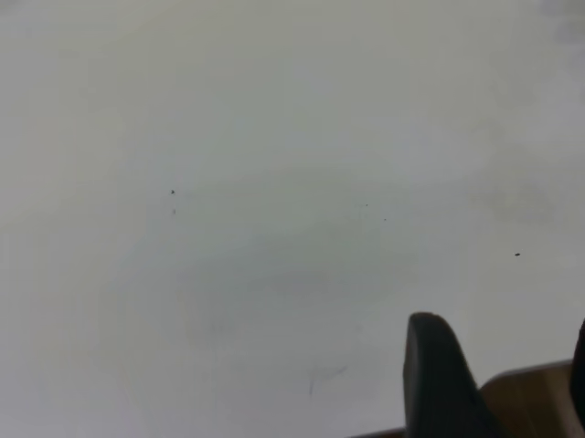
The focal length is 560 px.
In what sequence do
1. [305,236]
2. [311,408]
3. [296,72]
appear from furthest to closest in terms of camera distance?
[296,72]
[305,236]
[311,408]

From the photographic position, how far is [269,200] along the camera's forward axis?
48.6cm

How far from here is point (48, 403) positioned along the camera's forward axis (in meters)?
0.42

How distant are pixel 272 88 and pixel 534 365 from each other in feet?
1.09

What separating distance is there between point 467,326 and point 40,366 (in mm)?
326

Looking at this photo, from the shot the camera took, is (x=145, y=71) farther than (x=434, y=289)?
Yes

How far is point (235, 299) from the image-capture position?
1.465 feet

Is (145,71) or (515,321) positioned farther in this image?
(145,71)

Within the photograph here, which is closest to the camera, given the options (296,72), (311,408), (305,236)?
(311,408)

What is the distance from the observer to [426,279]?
1.461 ft

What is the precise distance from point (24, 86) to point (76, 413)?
1.086 feet

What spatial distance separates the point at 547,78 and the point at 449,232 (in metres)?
0.19

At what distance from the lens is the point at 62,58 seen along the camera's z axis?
573 mm

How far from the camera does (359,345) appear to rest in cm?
42.5

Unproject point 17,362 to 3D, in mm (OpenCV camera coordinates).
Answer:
(-215, 105, 433)

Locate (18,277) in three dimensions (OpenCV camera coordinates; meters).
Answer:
(-0.230, 0.043, 0.465)

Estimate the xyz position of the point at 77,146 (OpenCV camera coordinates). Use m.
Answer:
(-0.205, -0.074, 0.522)

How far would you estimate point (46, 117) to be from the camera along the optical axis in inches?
21.27

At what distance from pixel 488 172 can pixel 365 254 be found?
133 mm

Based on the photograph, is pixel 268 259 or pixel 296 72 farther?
pixel 296 72

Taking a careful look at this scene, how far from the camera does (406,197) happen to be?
0.48 metres

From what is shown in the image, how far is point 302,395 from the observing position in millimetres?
411

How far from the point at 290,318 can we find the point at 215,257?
82 mm
